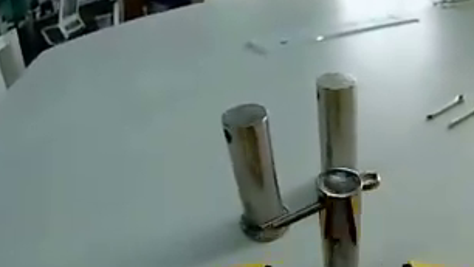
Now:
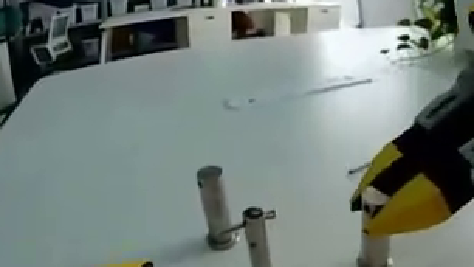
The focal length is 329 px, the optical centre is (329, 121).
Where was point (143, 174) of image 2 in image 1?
[150, 136]
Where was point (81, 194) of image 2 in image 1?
[71, 170]
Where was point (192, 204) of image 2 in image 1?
[224, 173]
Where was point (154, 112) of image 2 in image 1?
[166, 64]
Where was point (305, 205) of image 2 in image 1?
[380, 164]
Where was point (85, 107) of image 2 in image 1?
[88, 70]
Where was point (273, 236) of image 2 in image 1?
hidden
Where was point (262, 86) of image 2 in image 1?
[294, 29]
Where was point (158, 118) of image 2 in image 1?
[172, 70]
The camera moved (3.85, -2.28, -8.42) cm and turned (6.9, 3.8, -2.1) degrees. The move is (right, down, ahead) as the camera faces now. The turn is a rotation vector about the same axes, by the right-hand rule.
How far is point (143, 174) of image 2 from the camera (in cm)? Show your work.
Same point in image 1: (150, 136)
Lens distortion: too large to triangulate
Depth by eye ≈ 31.4 cm
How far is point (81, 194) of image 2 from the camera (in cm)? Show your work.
Same point in image 1: (71, 170)
Lens distortion: too large to triangulate
Depth by eye ≈ 26.7 cm
